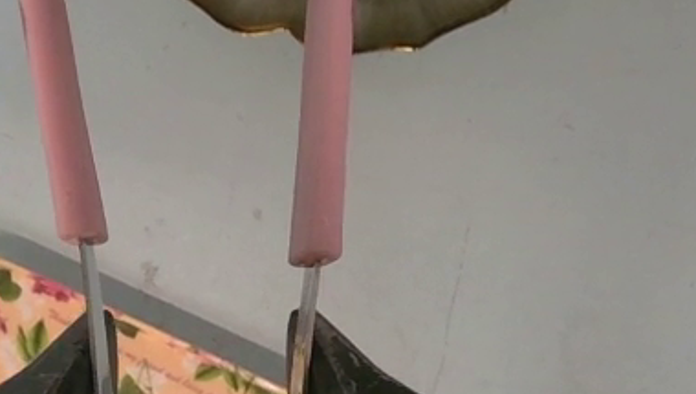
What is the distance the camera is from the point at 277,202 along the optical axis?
0.43 meters

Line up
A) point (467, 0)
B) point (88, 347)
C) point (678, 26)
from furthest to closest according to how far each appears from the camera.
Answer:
point (678, 26)
point (467, 0)
point (88, 347)

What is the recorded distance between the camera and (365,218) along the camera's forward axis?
42.8 centimetres

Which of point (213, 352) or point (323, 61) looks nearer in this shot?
point (323, 61)

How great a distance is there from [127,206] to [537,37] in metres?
0.23

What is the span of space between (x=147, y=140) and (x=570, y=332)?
0.805ft

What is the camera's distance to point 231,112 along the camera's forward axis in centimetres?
42.8

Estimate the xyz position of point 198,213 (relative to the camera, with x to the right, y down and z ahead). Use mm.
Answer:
(-84, 9, 434)

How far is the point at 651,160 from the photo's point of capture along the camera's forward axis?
41.8 centimetres

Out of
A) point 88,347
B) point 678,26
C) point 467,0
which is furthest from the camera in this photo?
point 678,26

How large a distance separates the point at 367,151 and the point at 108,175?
0.14m

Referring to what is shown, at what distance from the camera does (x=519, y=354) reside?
0.43 metres

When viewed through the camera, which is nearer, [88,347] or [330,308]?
[88,347]

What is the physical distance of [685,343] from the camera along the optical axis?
424 mm

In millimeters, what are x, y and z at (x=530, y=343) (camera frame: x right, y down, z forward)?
(91, 76, 429)

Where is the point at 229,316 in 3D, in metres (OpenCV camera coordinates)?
(-0.067, 0.067, 0.438)

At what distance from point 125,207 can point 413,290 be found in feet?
0.54

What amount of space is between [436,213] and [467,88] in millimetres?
65

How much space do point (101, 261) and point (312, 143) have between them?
35.1 centimetres

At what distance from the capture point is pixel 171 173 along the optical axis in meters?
0.43

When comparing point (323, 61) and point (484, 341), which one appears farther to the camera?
point (484, 341)

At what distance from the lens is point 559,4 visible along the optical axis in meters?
0.41

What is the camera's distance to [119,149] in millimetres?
433
